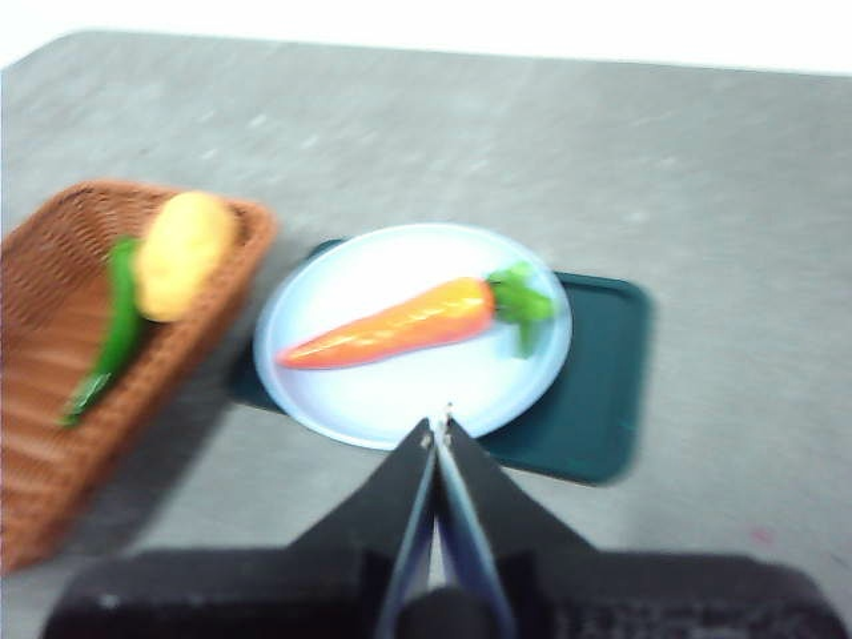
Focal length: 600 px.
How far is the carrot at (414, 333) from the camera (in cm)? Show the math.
Physical size: about 17.5 cm
Edges: (282, 364), (550, 303)
Size in the image = sqrt((550 - 282)^2 + (364 - 303)^2) = 275 px
Distance from the camera = focal length * physical size / size in the image = 600 * 17.5 / 275 = 38.2 cm
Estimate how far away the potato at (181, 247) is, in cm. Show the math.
Physical size: about 9.6 cm
Edges: (139, 309), (216, 198)
Size in the image = sqrt((216 - 139)^2 + (309 - 198)^2) = 135 px
Distance from the camera = focal length * physical size / size in the image = 600 * 9.6 / 135 = 42.7 cm
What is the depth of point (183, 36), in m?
0.84
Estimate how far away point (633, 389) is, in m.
0.38
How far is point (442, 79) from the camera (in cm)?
69.9
